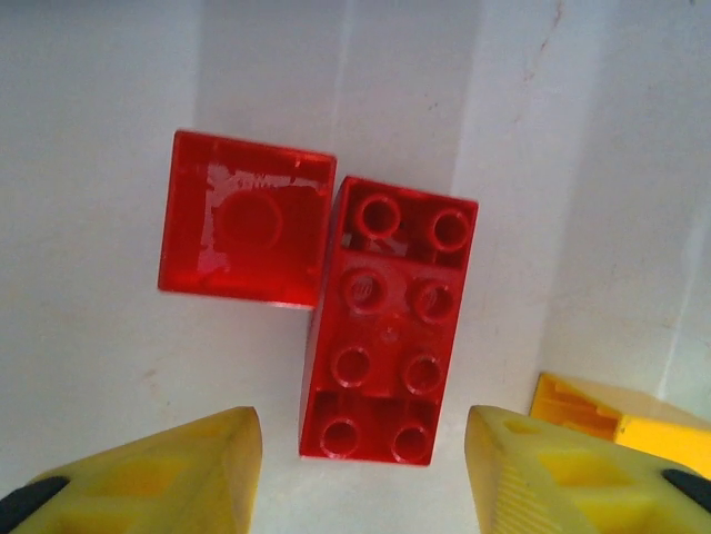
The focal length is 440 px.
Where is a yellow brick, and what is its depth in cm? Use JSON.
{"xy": [604, 418], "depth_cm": 10.3}
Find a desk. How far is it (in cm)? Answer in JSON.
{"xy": [111, 367], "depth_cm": 10.6}
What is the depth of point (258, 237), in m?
0.089
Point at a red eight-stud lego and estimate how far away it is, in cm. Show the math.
Pixel: (389, 323)
Endpoints: (357, 459), (409, 190)
Apparent size = sqrt((409 - 357)**2 + (459 - 190)**2) = 274 px
Real size ~ 6.1 cm
Distance = focal length * real size / apparent size = 440 * 6.1 / 274 = 9.8 cm
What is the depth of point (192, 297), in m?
0.108
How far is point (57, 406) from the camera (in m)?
0.105
